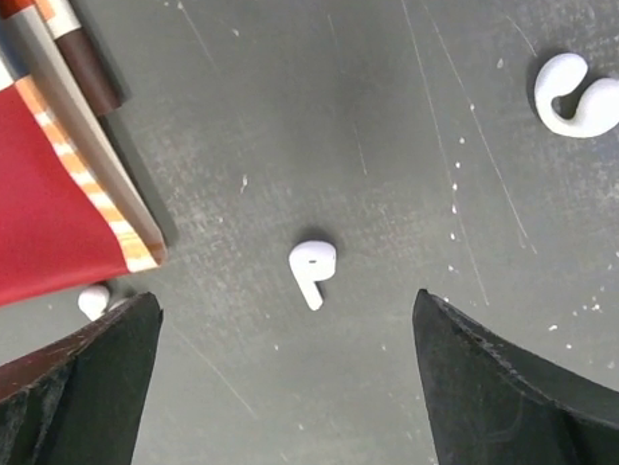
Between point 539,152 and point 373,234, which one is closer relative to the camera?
point 539,152

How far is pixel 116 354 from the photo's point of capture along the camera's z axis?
0.362 ft

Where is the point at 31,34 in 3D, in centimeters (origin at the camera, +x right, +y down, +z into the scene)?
(-9.4, -6.7, 17.5)

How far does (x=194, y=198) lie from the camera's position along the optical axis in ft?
0.677

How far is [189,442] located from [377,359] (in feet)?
0.372

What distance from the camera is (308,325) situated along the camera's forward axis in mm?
226

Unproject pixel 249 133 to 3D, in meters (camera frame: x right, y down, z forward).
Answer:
(-0.022, -0.036, 0.192)

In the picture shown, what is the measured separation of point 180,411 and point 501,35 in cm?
21.8

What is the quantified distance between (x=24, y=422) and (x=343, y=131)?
0.458ft

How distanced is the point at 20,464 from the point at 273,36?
0.476ft

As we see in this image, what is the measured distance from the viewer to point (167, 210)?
8.30 inches

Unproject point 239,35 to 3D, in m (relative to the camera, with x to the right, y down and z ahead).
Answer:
(-0.024, -0.066, 0.177)

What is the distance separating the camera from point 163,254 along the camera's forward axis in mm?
213

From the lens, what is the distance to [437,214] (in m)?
0.195

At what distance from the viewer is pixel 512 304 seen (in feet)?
0.681

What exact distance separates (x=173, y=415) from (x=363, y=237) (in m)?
0.140

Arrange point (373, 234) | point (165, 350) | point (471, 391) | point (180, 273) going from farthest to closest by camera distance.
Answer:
point (165, 350)
point (180, 273)
point (373, 234)
point (471, 391)

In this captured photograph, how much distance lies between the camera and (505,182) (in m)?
0.186

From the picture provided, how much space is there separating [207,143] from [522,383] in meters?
0.144

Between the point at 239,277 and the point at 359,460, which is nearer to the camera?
the point at 239,277

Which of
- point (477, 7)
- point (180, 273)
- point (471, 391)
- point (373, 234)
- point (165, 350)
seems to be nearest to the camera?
point (471, 391)

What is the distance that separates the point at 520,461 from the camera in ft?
0.266
